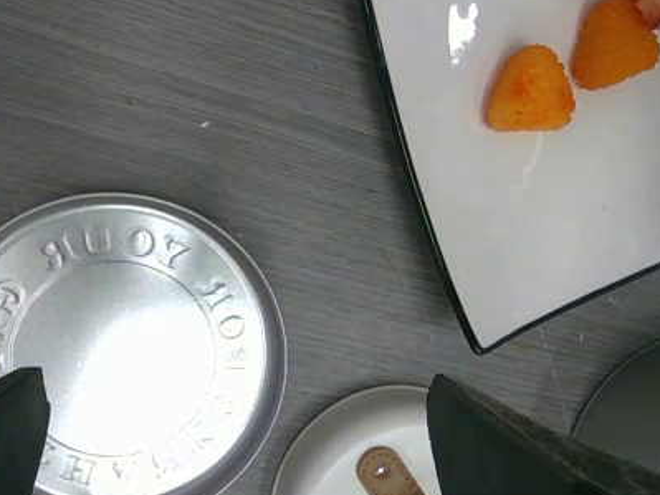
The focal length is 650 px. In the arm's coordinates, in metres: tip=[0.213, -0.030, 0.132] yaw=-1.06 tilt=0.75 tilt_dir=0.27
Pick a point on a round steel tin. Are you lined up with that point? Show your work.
Round steel tin: pixel (148, 317)
Going straight down, the gripper lands at: (174, 305)
Offset right in the image ≈ -0.011 m
Offset up in the image ≈ -0.004 m
Image right, in the arm's axes = (cos(yaw), sin(yaw)) = (cos(-1.06), sin(-1.06)) = (0.489, -0.872)
Image up, in the arm's axes = (-sin(yaw), cos(yaw)) = (0.872, 0.489)
Move = offset right · image right + offset up · image up = -0.011 · (0.489, -0.872) + (-0.004) · (0.872, 0.489) = (-0.009, 0.008) m
Goal = tip + move = (0.213, -0.030) + (-0.009, 0.008) = (0.204, -0.022) m
Distance to move = √((-0.009)² + 0.008²) = 0.012 m
Lined up (within 0.02 m)? 0.012 < 0.02, so yes
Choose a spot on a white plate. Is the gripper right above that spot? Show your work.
White plate: pixel (540, 221)
Going straight down, the gripper lands at: (174, 305)
Offset right in the image ≈ 0.155 m
Offset up in the image ≈ 0.036 m
Image right, in the arm's axes = (cos(yaw), sin(yaw)) = (cos(-1.06), sin(-1.06)) = (0.489, -0.872)
Image up, in the arm's axes = (-sin(yaw), cos(yaw)) = (0.872, 0.489)
Move = offset right · image right + offset up · image up = 0.155 · (0.489, -0.872) + 0.036 · (0.872, 0.489) = (0.107, -0.118) m
Goal = tip + move = (0.213, -0.030) + (0.107, -0.118) = (0.320, -0.148) m
Distance to move = √(0.107² + (-0.118)²) = 0.159 m
Lined up (within 0.02 m)? 0.159 ≥ 0.02, so no
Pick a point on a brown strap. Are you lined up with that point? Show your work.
Brown strap: pixel (382, 472)
Going straight down, the gripper lands at: (174, 305)
Offset right in the image ≈ 0.084 m
Offset up in the image ≈ -0.069 m
Image right, in the arm's axes = (cos(yaw), sin(yaw)) = (cos(-1.06), sin(-1.06)) = (0.489, -0.872)
Image up, in the arm's axes = (-sin(yaw), cos(yaw)) = (0.872, 0.489)
Move = offset right · image right + offset up · image up = 0.084 · (0.489, -0.872) + (-0.069) · (0.872, 0.489) = (-0.019, -0.107) m
Goal = tip + move = (0.213, -0.030) + (-0.019, -0.107) = (0.194, -0.137) m
Distance to move = √((-0.019)² + (-0.107)²) = 0.109 m
Lined up (within 0.02 m)? 0.109 ≥ 0.02, so no
